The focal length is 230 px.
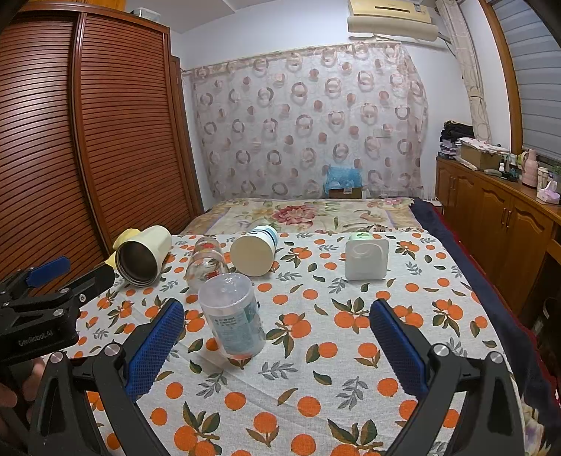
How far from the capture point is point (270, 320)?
0.884ft

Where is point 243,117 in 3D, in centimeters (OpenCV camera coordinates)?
(-36.1, -109.5, 207.1)

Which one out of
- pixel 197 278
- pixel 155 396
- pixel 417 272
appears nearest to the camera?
pixel 155 396

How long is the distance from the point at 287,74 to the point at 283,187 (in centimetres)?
115.5

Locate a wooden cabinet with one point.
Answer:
(501,225)

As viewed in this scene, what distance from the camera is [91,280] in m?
0.113

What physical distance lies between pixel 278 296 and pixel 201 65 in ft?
8.388

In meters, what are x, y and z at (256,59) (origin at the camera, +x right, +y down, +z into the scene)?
(-0.228, -1.653, 1.791)

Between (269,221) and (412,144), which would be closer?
(269,221)

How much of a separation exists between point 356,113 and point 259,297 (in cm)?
206.0

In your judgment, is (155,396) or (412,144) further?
(412,144)

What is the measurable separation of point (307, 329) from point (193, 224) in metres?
1.123

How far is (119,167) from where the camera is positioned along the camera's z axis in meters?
0.869

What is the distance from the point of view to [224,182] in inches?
93.91

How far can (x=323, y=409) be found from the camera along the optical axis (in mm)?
153

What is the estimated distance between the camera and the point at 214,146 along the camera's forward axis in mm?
2242

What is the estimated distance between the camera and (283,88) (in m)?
1.884

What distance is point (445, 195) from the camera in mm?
1722
